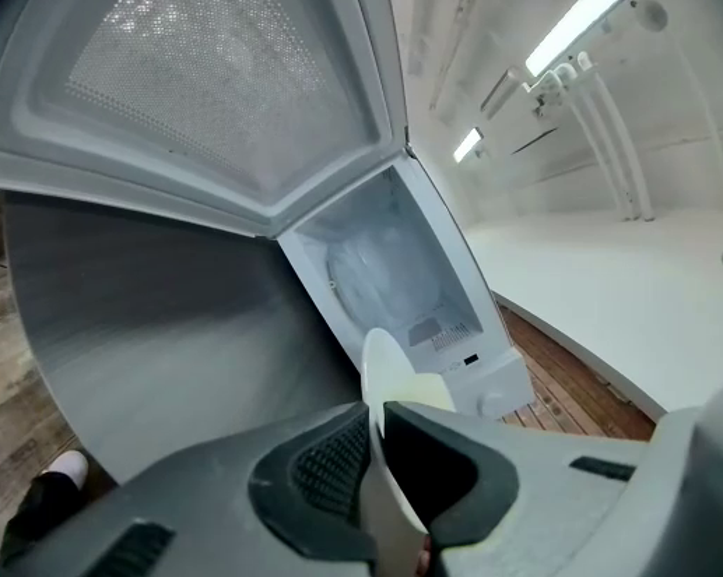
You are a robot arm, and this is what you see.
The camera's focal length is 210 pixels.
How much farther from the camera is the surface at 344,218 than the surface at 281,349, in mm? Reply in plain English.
The surface at 344,218 is more remote from the camera than the surface at 281,349 by 205 millimeters.
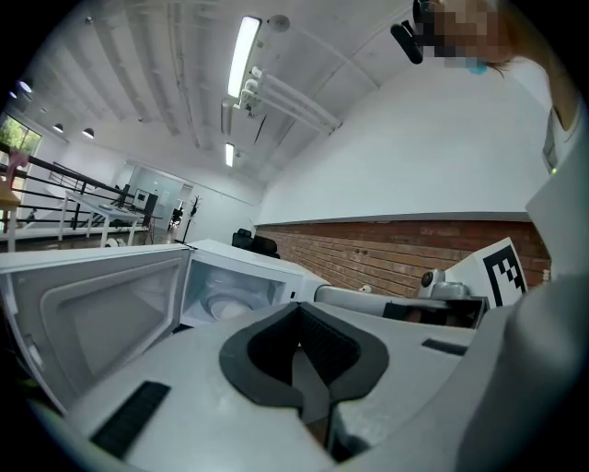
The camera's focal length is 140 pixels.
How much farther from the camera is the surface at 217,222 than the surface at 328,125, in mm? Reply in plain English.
The surface at 217,222 is more remote from the camera than the surface at 328,125 by 2504 millimeters.
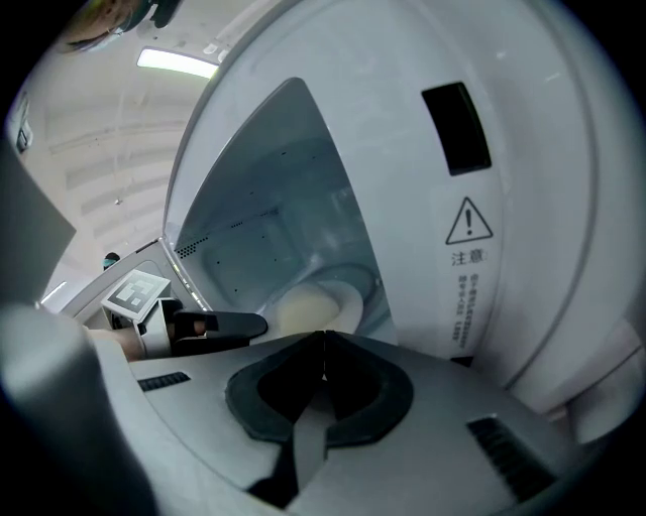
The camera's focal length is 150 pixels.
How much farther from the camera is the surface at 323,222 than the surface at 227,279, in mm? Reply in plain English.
The surface at 323,222 is more remote from the camera than the surface at 227,279 by 103 millimeters.
